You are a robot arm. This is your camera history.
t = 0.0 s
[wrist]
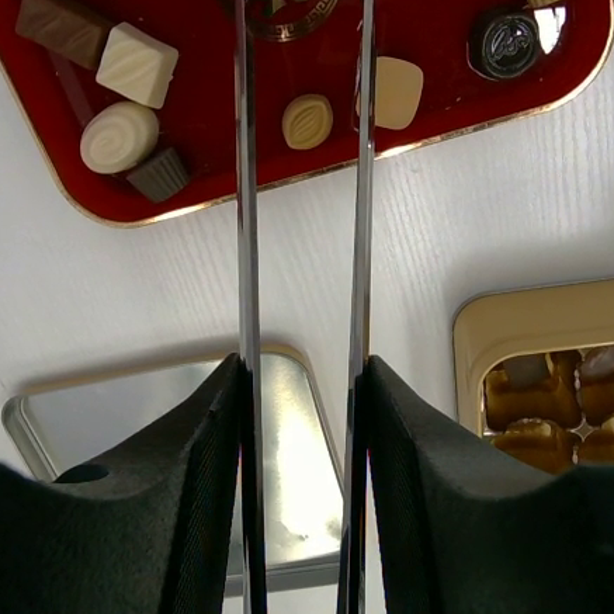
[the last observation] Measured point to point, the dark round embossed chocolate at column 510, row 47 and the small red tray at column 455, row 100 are 30mm apart.
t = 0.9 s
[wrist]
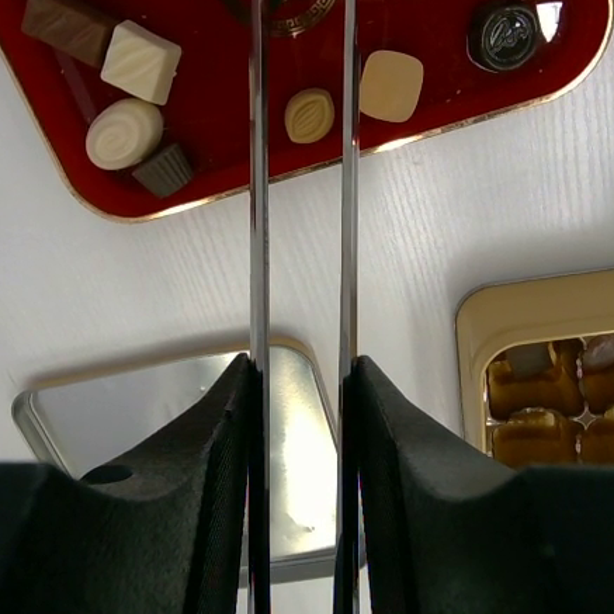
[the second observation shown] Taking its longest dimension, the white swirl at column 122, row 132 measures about 38mm.
